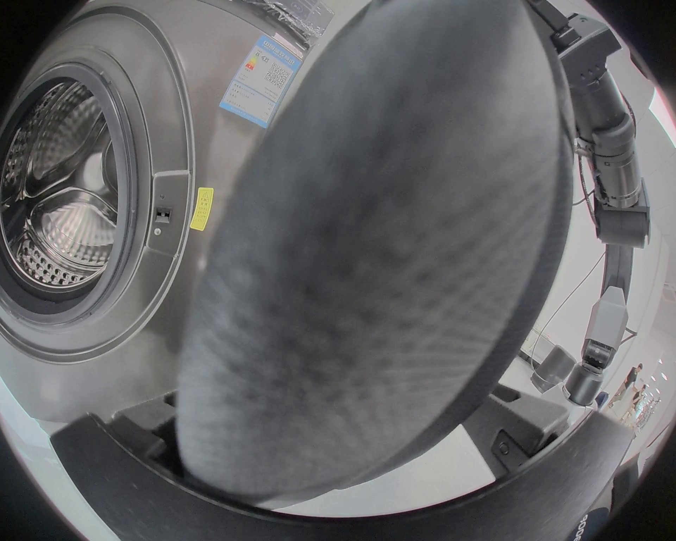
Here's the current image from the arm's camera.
How far back from the lens is the surface at [196, 176]? Use centimeters. Answer in a sentence.
The estimated depth of the surface at [196, 176] from the camera is 16.3cm.
How far back from the lens is the surface at [235, 119]? Use centimeters. Answer in a sentence.
The estimated depth of the surface at [235, 119] from the camera is 15.6cm.
How far back from the lens is the surface at [208, 157]? Use centimeters. Answer in a sentence.
The estimated depth of the surface at [208, 157] from the camera is 16.1cm.
How far back from the lens is the surface at [190, 299]? Use centimeters. Answer in a sentence.
The estimated depth of the surface at [190, 299] from the camera is 22.6cm.
How far back from the lens is the surface at [194, 193]? Use centimeters. Answer in a sentence.
The estimated depth of the surface at [194, 193] from the camera is 17.1cm.
How far back from the lens is the surface at [212, 136]? Use centimeters. Answer in a sentence.
The estimated depth of the surface at [212, 136] from the camera is 15.0cm.
Distance from camera to the surface at [177, 222]: does it exceed 10cm?
yes
